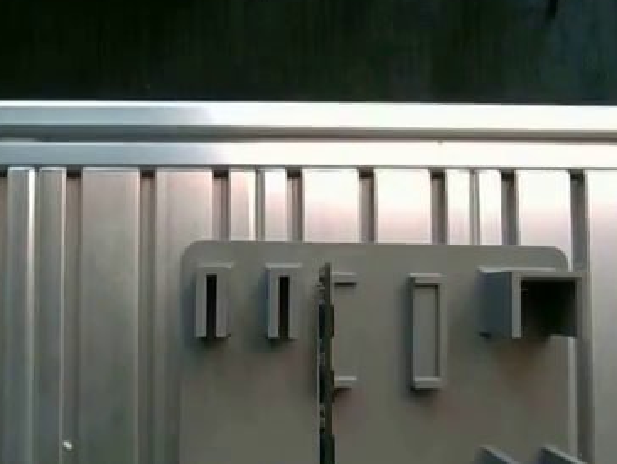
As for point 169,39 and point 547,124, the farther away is point 169,39.
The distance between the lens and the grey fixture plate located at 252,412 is 34.5 centimetres.
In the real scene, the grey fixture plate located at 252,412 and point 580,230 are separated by 20.7 centimetres, point to point.
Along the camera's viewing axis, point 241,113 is 36.3 centimetres out.
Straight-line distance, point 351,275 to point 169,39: 92.3 centimetres.
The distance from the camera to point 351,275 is 34.4 centimetres.
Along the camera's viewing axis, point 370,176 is 37.1 centimetres out.
